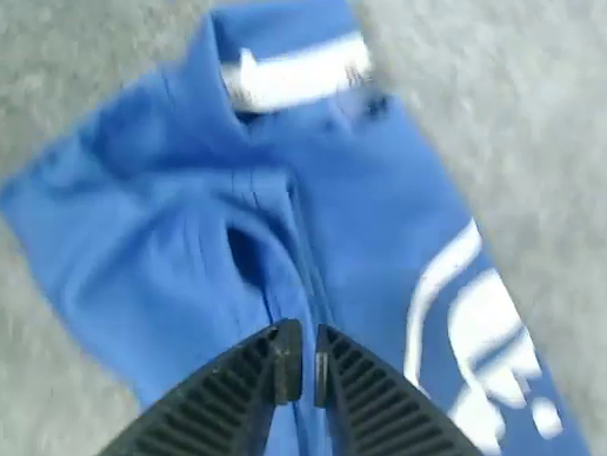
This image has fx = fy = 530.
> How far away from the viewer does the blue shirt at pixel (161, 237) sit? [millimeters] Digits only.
161
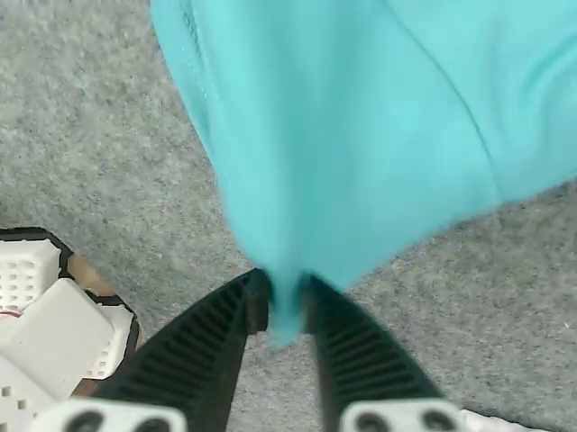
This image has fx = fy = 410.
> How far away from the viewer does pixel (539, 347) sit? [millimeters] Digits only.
208
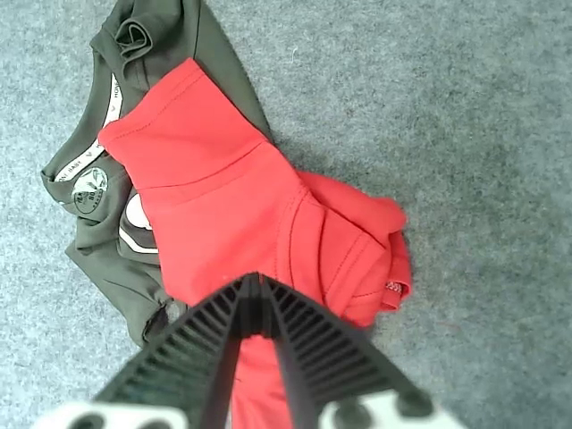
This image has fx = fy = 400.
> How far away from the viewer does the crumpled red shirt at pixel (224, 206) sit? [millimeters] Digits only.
254
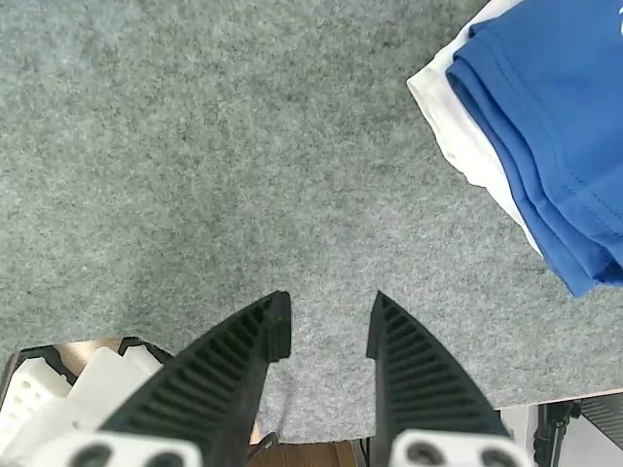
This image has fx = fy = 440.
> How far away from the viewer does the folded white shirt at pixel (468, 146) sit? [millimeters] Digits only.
221
